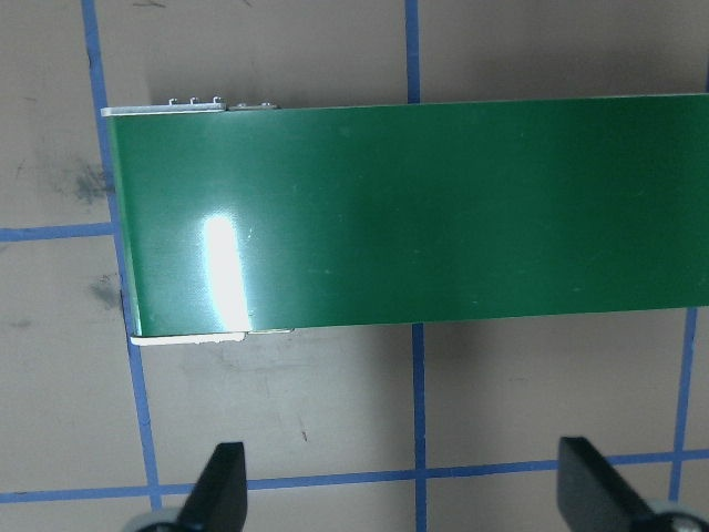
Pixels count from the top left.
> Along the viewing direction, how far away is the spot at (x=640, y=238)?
About 37.1 cm
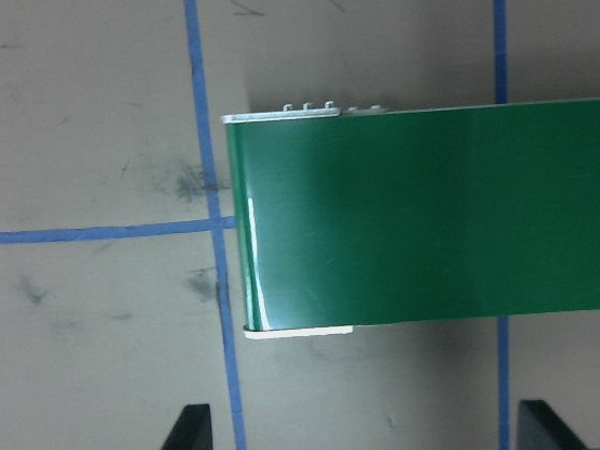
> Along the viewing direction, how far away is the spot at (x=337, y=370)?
About 44.7 cm
